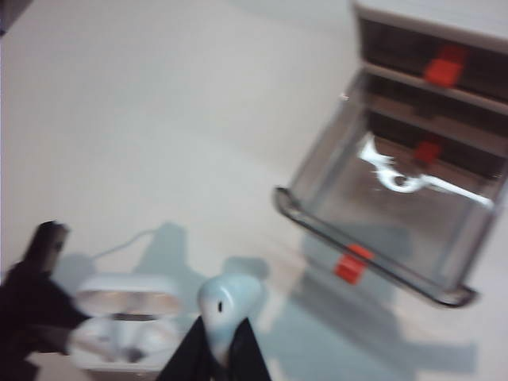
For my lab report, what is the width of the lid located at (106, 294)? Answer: 1.6 cm
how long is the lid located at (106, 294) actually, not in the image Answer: 4.0 cm
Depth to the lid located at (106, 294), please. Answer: 14.9 cm
